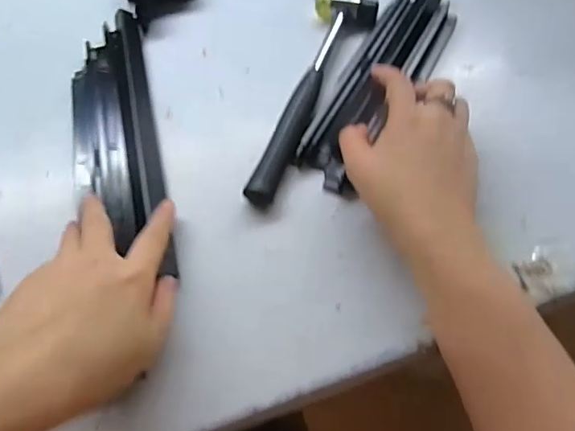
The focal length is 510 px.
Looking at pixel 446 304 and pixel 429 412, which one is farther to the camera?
pixel 429 412

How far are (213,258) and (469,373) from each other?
0.179 m

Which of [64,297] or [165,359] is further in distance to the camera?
[165,359]

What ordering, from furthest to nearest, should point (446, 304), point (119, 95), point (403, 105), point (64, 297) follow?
point (119, 95) > point (403, 105) > point (446, 304) > point (64, 297)

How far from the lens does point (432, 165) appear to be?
1.075ft

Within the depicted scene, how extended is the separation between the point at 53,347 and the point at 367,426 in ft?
0.943

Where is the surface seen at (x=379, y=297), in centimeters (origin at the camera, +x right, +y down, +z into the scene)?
(6.0, 5.1, 34.0)

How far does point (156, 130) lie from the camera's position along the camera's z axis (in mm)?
422

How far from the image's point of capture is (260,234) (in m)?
0.375

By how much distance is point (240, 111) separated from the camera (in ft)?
1.434

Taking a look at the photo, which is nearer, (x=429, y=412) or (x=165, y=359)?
(x=165, y=359)

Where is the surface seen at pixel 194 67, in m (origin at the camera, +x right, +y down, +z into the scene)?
(-0.087, -0.140, 0.467)

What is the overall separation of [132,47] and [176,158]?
0.447 ft

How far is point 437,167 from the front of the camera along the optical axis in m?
0.327

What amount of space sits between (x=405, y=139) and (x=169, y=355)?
0.673 ft

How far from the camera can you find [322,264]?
358 mm

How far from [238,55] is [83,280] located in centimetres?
26.9

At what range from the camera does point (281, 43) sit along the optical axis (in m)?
0.473

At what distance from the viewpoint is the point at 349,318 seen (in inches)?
13.33

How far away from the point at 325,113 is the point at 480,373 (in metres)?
0.215

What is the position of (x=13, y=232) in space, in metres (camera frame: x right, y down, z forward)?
(-0.204, 0.011, 0.388)

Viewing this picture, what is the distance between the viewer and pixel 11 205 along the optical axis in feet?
1.319

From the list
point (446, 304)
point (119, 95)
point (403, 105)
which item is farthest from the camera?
point (119, 95)
